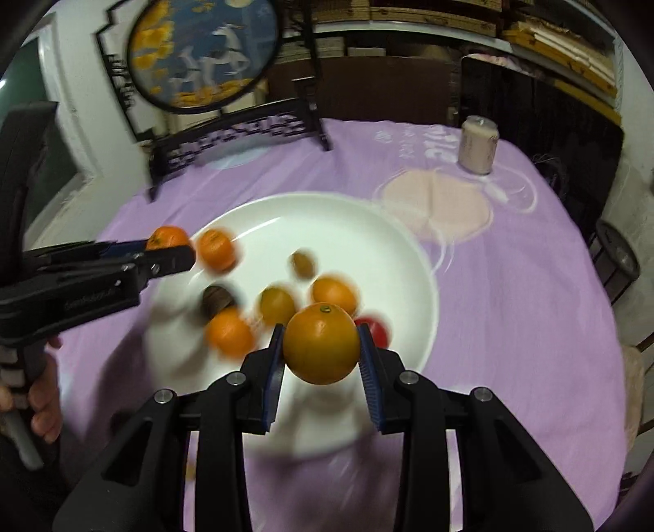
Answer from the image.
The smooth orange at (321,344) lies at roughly 11 cm from the camera.
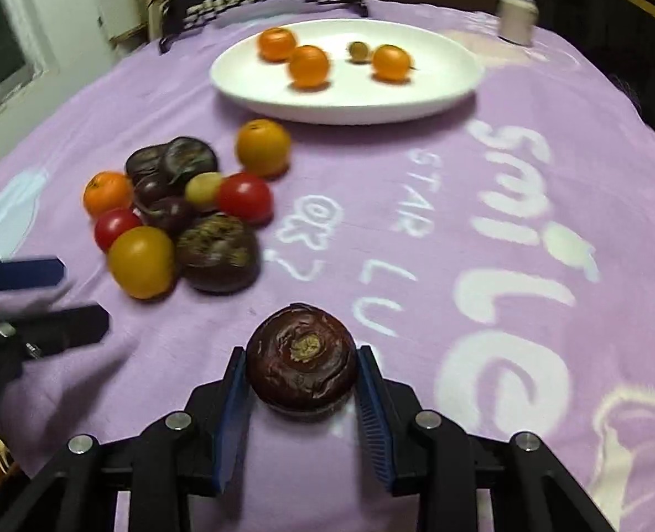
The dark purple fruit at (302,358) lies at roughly 11 cm from the camera.
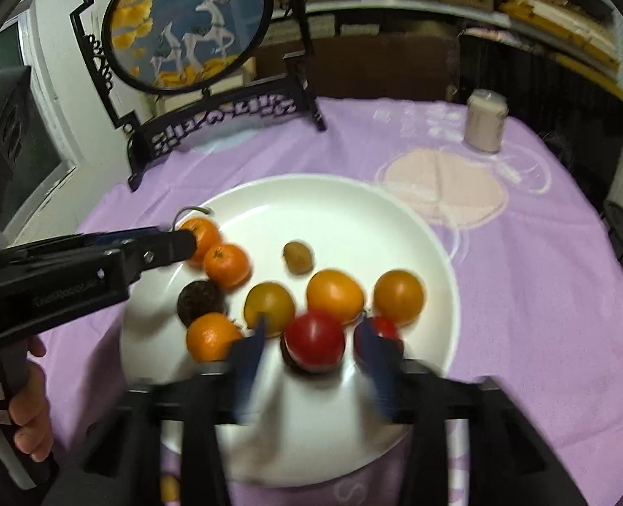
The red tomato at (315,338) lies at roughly 12 cm from the camera.
